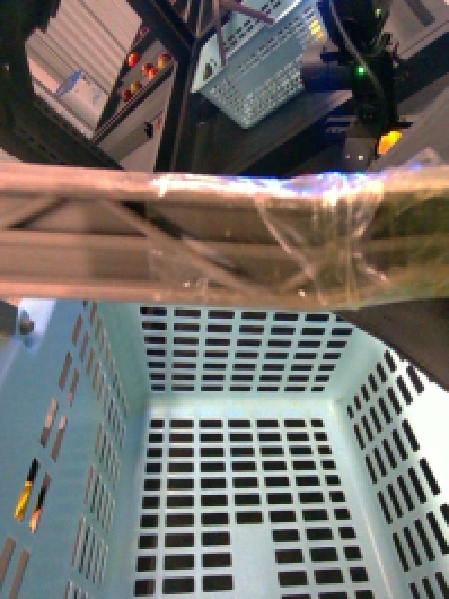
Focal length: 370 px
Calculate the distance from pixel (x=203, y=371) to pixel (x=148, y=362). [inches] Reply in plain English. The actual distance between pixel (x=203, y=371) and pixel (x=148, y=362) is close to 2.0 inches.
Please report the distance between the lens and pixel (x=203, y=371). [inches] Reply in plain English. Along the camera's viewing axis, pixel (x=203, y=371) is 13.5 inches out.
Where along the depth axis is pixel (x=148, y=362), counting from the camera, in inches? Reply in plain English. The camera is separated from pixel (x=148, y=362) by 12.8 inches.
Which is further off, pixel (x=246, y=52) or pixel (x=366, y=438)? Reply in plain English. Between pixel (x=246, y=52) and pixel (x=366, y=438), the one lying at greater depth is pixel (x=246, y=52).
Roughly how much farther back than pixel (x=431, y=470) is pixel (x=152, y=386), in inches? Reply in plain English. Pixel (x=152, y=386) sits deeper in the scene than pixel (x=431, y=470), by 3.5 inches.
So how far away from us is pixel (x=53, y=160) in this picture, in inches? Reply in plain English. Pixel (x=53, y=160) lies at roughly 31.2 inches from the camera.
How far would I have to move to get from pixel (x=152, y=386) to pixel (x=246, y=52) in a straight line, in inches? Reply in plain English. As the crow flies, pixel (x=152, y=386) to pixel (x=246, y=52) is 34.9 inches.
